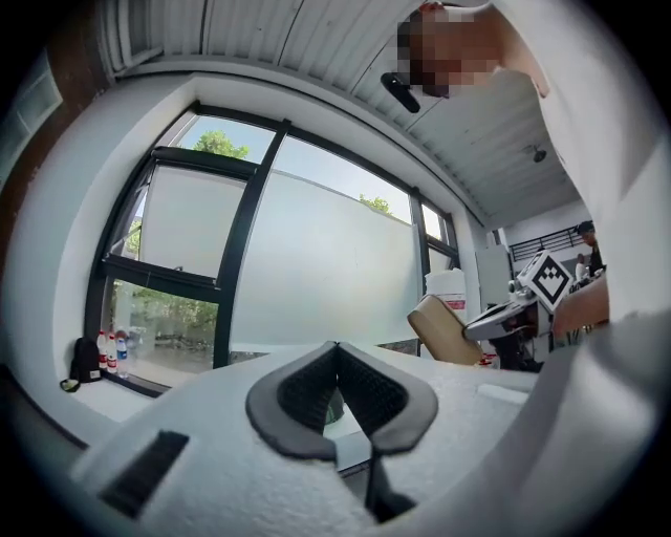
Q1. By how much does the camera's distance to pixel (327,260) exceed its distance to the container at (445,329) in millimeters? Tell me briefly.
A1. About 897 mm.

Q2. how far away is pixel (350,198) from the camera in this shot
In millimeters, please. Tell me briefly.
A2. Roughly 1345 mm.

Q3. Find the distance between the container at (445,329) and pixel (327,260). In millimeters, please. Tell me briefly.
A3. It's about 939 mm.

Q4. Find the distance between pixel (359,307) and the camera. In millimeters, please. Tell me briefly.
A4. Estimated at 1166 mm.

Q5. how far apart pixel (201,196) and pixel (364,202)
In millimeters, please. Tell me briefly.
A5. approx 1309 mm

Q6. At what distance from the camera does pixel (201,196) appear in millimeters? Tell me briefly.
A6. Pixel (201,196) sits about 799 mm away.

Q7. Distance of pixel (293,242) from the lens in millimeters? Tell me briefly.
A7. The depth is 1028 mm.

